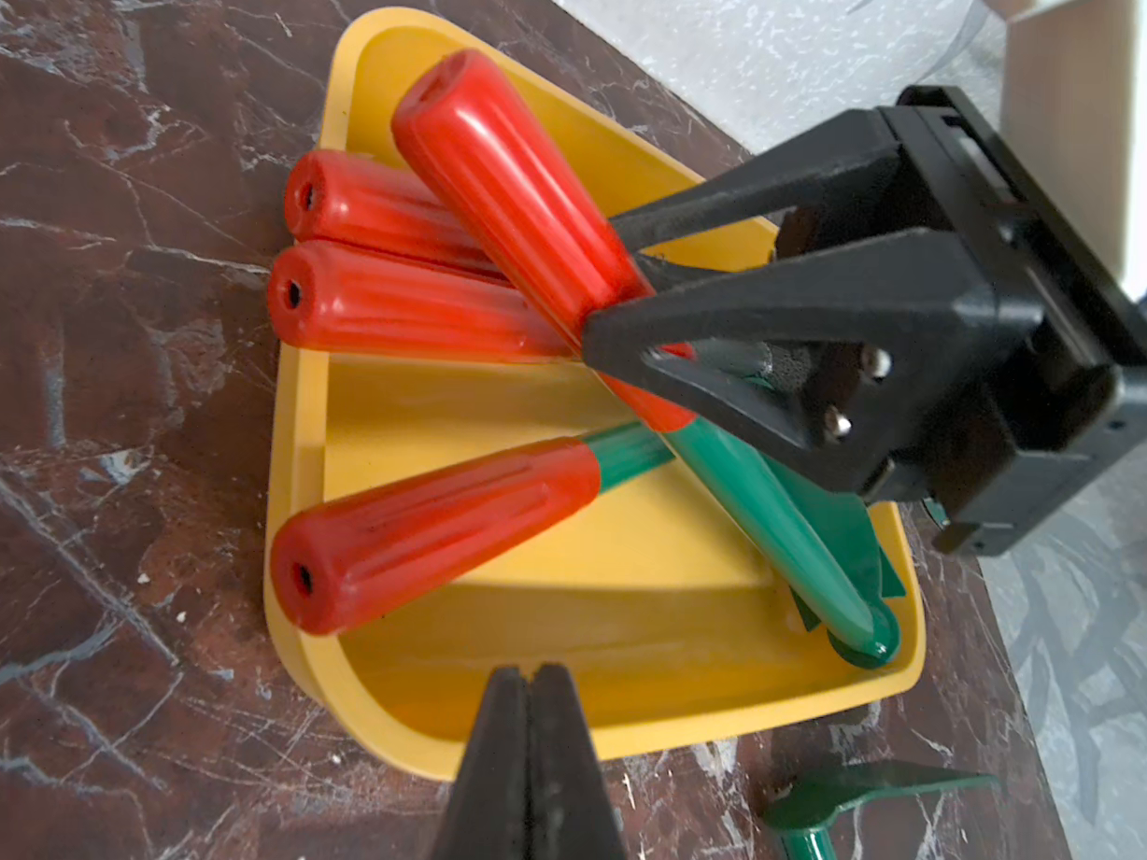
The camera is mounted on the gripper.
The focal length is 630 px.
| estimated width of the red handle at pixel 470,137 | 1in |
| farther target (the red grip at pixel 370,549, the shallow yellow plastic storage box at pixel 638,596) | The shallow yellow plastic storage box |
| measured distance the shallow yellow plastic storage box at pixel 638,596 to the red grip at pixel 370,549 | 8in |
